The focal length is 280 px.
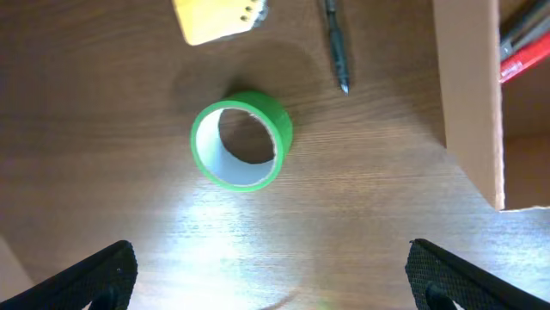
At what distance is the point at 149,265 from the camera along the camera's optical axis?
0.439 metres

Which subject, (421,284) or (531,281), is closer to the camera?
(421,284)

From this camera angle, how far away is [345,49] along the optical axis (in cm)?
24.7

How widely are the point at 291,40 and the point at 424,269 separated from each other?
0.222 m

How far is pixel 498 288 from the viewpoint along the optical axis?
6.2cm

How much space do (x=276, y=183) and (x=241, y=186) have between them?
59 millimetres

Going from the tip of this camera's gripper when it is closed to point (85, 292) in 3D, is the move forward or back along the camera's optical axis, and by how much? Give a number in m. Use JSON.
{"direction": "back", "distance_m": 0.025}

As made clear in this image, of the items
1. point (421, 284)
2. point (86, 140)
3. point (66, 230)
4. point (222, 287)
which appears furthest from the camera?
point (66, 230)

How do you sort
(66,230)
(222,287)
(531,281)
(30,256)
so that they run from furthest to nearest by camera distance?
(30,256) → (66,230) → (222,287) → (531,281)

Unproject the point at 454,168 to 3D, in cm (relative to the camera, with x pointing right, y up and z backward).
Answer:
(17.0, -1.2, -26.5)

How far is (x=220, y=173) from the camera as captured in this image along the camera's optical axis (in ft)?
0.923

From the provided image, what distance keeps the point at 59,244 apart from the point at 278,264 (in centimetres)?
39.2

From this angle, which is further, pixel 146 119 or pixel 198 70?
pixel 146 119

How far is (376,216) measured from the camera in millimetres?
305

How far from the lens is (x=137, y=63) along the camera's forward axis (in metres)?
0.303

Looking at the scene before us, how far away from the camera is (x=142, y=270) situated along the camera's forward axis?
44.9 cm

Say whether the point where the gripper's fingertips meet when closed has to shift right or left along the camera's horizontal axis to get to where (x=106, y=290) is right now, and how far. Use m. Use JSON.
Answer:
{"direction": "left", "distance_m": 0.048}

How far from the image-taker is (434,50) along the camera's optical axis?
231 millimetres

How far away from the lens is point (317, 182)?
12.10 inches

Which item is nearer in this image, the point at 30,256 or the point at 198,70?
the point at 198,70

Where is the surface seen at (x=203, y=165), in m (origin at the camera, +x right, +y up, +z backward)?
(-0.071, -0.010, -0.272)

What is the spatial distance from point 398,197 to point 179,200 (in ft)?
0.877

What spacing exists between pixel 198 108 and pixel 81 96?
0.160m

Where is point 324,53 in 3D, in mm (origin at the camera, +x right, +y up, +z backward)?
(44, 92, -253)

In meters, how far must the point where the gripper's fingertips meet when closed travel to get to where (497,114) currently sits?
0.139

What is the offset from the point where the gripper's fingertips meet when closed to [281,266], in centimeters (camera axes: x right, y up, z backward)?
(0.8, -11.3, -27.5)

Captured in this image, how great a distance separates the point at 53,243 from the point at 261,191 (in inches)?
16.34
